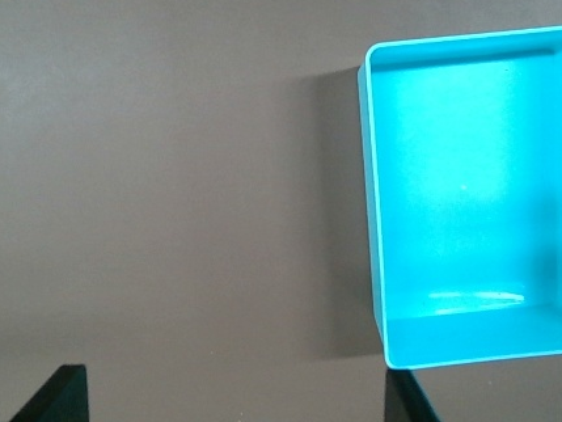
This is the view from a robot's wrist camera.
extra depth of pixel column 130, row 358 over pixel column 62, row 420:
48.5cm
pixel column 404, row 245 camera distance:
60.0cm
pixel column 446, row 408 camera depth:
64.0cm
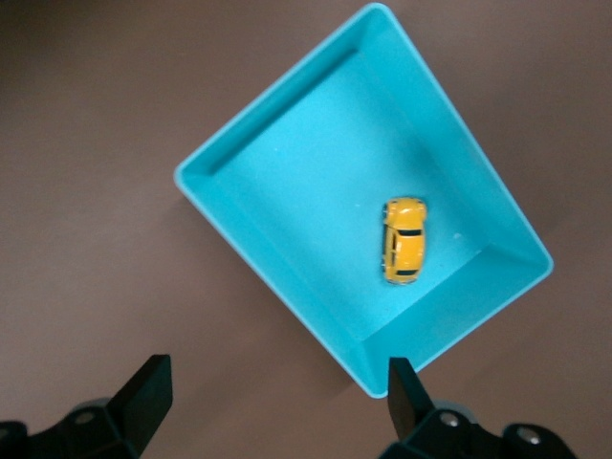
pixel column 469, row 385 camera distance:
53.2cm
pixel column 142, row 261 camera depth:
45.4cm
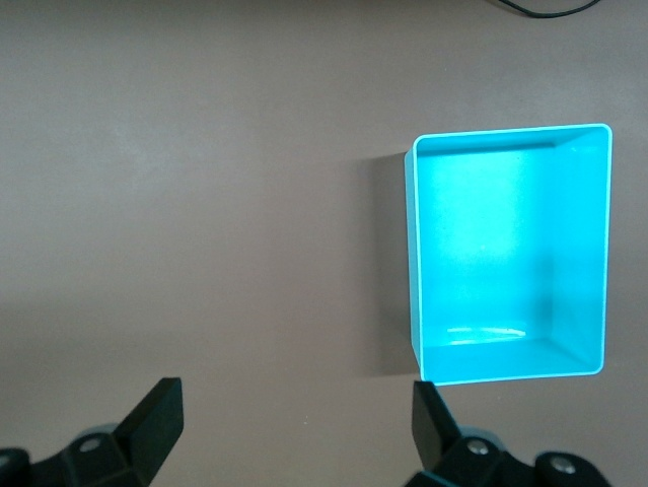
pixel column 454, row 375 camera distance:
52.3cm
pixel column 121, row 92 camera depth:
55.7cm
